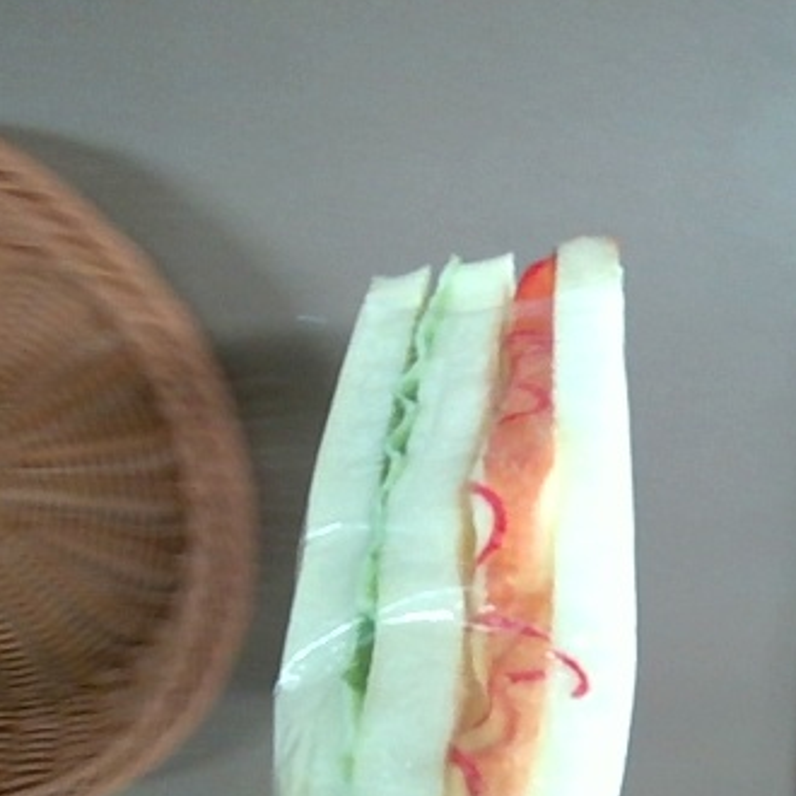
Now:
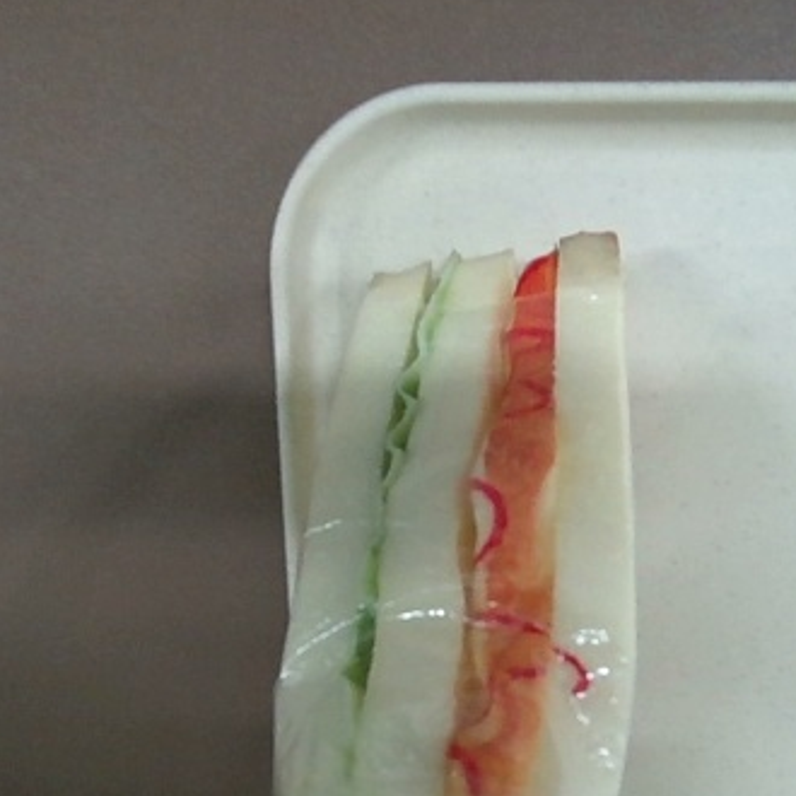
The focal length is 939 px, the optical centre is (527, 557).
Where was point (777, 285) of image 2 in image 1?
out of view
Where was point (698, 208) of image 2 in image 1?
out of view
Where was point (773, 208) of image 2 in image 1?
out of view
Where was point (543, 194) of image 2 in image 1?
out of view
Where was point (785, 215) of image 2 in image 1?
out of view
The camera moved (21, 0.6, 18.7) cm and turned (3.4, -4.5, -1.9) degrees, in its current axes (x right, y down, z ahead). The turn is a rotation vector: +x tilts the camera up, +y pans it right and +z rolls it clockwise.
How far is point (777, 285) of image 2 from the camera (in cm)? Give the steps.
Match in image 1: out of view, so can't triangulate
Estimated depth ≈ 18.3 cm
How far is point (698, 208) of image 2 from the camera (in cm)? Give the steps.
Match in image 1: out of view, so can't triangulate
Estimated depth ≈ 18.1 cm
